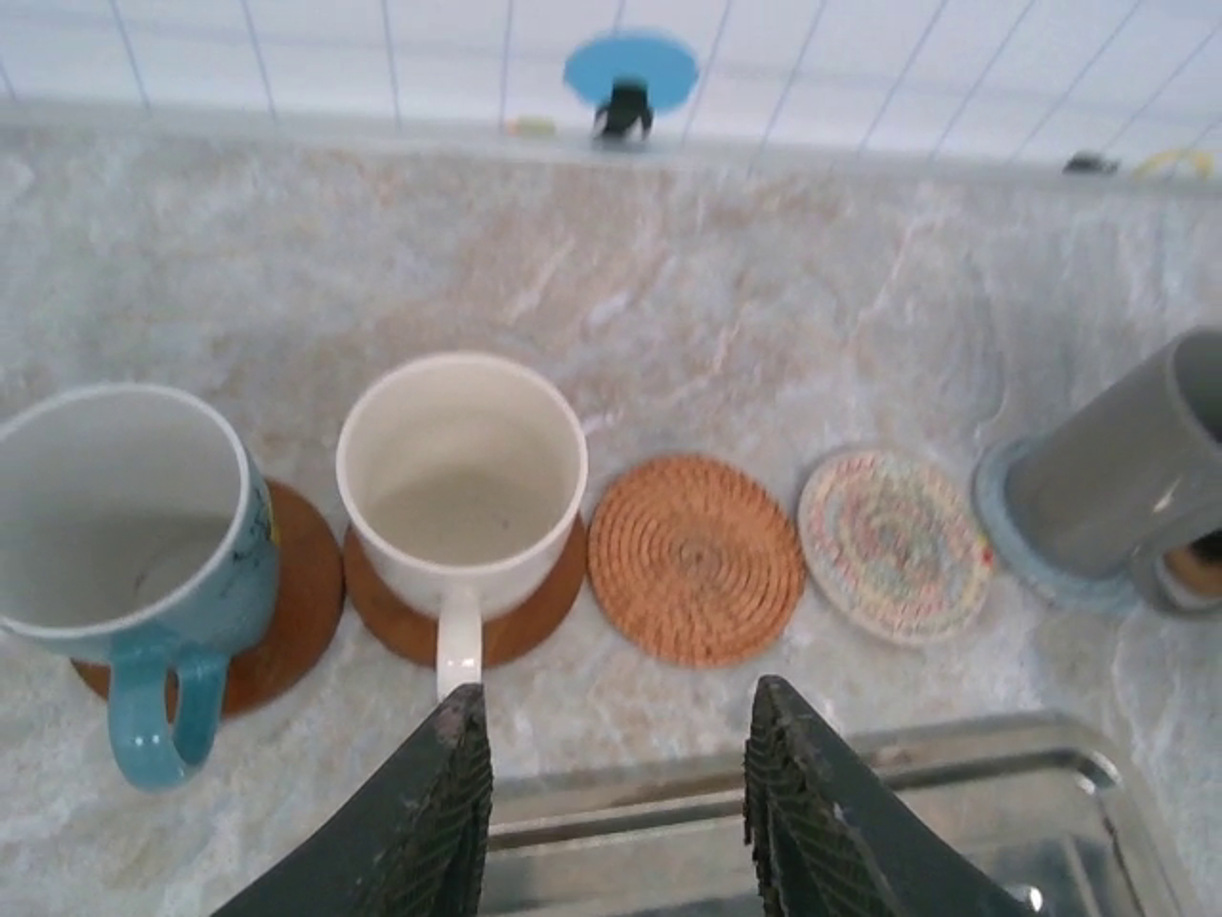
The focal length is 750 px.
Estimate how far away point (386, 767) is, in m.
0.071
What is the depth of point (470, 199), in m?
0.456
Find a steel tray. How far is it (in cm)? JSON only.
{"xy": [917, 763], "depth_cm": 33.1}
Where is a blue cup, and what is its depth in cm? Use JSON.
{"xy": [125, 514], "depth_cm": 27.4}
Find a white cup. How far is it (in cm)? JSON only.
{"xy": [464, 476], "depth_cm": 31.7}
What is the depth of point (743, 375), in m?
0.426
